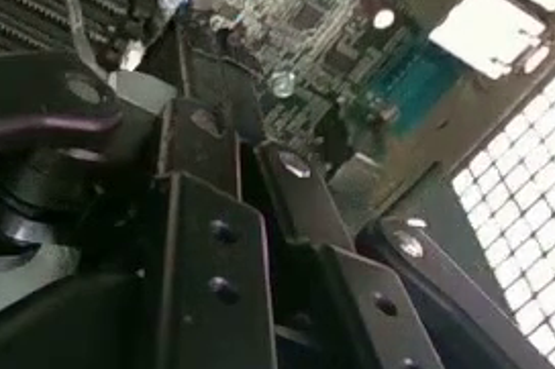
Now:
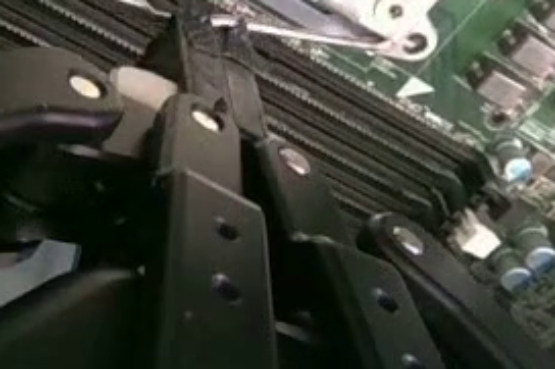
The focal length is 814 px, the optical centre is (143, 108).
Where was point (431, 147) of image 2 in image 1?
out of view
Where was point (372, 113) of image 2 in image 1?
out of view
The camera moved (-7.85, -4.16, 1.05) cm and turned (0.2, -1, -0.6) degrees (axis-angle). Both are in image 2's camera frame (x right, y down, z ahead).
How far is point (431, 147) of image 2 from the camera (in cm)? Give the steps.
In image 1: out of view, so can't triangulate
Depth ≈ 20.0 cm
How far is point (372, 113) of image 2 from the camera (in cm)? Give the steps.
In image 1: out of view, so can't triangulate
Depth ≈ 19.4 cm
